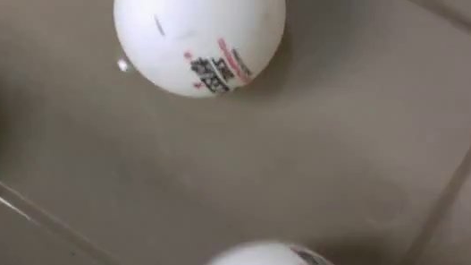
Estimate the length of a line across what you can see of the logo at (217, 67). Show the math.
True size ≈ 1.1 cm
Endpoints: (196, 76), (240, 59)
Size in pixels = √((240 - 196)² + (76 - 59)²) = 47 px
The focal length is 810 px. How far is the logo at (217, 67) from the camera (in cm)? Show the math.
Distance = focal length × true size / size in pixels = 810 × 1.1 / 47 = 19.0 cm
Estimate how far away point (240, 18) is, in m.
0.18
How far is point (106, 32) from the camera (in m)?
0.21
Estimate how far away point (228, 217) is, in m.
0.20
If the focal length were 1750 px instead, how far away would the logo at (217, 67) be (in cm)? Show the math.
Distance = focal length × true size / size in pixels = 1750 × 1.1 / 47 = 41.0 cm
